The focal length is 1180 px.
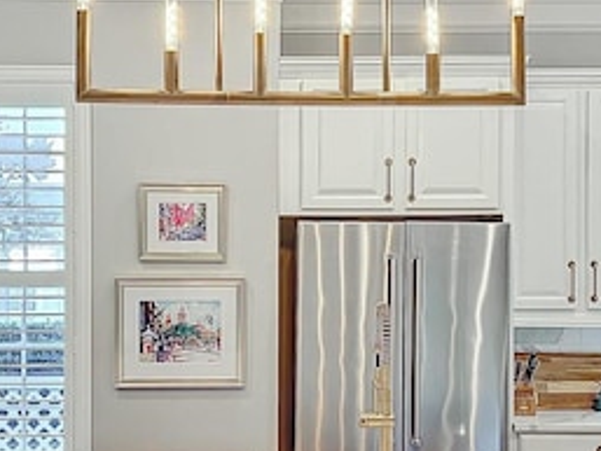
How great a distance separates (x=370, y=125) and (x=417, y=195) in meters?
0.33

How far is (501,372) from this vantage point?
14.3 feet

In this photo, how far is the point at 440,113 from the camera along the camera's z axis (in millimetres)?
4623

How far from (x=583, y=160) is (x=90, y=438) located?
2.25m

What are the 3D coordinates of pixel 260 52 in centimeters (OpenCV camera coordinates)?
(-9, -39, 266)

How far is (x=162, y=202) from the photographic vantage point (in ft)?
14.6

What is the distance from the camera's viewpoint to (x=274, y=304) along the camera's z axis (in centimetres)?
447

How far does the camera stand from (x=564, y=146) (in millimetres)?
4790

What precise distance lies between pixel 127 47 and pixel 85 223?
0.69m

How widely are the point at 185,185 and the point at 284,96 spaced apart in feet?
5.77

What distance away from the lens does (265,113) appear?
4510 millimetres

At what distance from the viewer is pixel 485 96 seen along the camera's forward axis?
109 inches

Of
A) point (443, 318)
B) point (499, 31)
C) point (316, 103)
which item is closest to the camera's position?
point (316, 103)

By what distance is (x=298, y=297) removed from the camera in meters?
4.40

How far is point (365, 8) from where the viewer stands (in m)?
5.11

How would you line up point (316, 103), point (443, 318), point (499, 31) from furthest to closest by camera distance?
point (499, 31) → point (443, 318) → point (316, 103)

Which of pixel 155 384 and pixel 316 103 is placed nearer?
pixel 316 103

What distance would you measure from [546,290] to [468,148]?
67 cm

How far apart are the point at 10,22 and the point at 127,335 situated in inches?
50.3

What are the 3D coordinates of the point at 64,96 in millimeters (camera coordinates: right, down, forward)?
(-901, -489, 4502)

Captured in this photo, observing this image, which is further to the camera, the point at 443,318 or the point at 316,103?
the point at 443,318

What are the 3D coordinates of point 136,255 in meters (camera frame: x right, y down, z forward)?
(-0.62, 0.12, 4.46)
